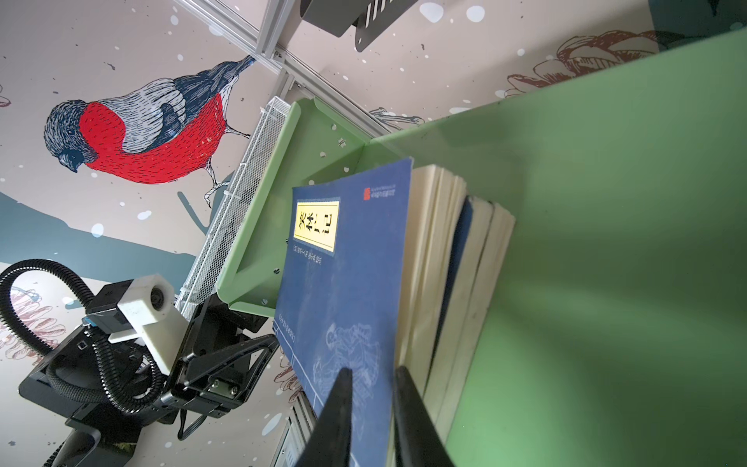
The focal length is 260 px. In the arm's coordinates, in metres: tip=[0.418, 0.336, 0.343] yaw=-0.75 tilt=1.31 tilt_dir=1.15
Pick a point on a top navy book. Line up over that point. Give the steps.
Top navy book: at (351, 263)
Spot straight below the gripper: (433, 390)
Offset right in the picture ≈ -0.017 m
Offset up in the picture ≈ 0.055 m
Picture right, in the arm's axes = (cos(yaw), sin(yaw)) = (cos(-0.75), sin(-0.75)) = (0.732, -0.682)
Picture up, in the arm's axes = (-sin(yaw), cos(yaw)) = (0.682, 0.732)
Move = offset right × picture right + offset up × picture up = -0.017 × (0.732, -0.682) + 0.055 × (0.682, 0.732) = (0.025, 0.052) m
New position = tip + move = (0.418, 0.336) + (0.025, 0.052) = (0.443, 0.388) m
Distance to move = √(0.025² + 0.052²) = 0.058 m
Already lined up (within 0.02 m)? 0.058 ≥ 0.02, so no
